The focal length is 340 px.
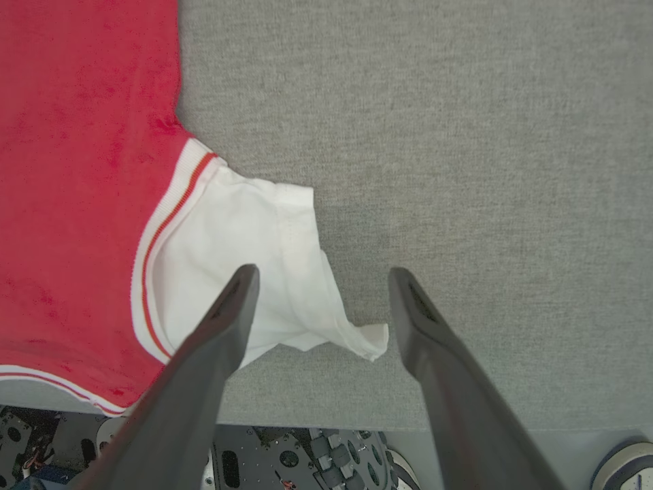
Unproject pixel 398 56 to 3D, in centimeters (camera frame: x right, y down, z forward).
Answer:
(3.2, -8.4, 14.9)

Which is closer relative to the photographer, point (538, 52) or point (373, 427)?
point (538, 52)

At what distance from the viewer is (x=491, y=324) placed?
17.6 centimetres

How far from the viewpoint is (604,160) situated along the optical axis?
157mm

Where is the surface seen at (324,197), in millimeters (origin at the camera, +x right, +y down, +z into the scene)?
(-1, -23, 163)

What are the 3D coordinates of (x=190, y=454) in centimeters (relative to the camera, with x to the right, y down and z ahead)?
(-2.6, 3.9, 6.1)

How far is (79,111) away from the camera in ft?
0.508

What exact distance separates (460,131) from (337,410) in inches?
6.36

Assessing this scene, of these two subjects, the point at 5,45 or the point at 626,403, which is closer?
the point at 5,45

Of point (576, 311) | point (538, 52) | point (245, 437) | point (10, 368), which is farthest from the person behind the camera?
point (245, 437)

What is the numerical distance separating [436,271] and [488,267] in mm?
25

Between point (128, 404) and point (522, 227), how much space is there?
24.0 cm

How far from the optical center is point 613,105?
152 mm

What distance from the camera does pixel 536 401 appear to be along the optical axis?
186 millimetres

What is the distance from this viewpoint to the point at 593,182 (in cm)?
15.9

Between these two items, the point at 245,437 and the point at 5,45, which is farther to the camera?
the point at 245,437

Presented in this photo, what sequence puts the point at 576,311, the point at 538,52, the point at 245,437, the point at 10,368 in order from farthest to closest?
the point at 245,437
the point at 10,368
the point at 576,311
the point at 538,52

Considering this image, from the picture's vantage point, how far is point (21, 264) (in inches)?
6.77

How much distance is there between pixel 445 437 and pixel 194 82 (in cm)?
16.7

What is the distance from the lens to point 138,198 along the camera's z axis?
0.524 feet

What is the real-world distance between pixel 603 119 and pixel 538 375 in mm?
131

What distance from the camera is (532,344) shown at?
17.8cm

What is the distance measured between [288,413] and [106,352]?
0.110 m
